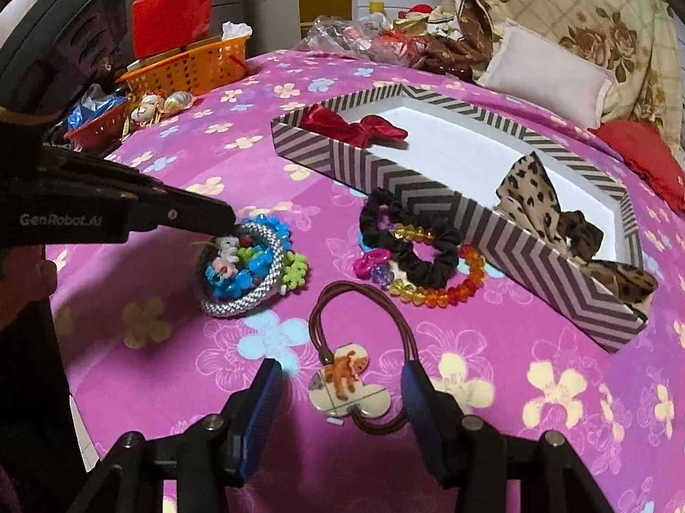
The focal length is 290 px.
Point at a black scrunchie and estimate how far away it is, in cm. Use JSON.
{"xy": [423, 274], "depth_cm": 15.0}
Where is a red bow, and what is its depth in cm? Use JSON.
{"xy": [323, 121], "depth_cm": 24.1}
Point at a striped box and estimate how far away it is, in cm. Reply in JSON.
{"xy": [516, 252], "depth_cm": 14.3}
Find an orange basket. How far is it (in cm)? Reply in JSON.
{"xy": [199, 70], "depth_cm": 44.6}
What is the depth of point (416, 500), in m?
0.092
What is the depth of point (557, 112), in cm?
53.1
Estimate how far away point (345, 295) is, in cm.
15.4
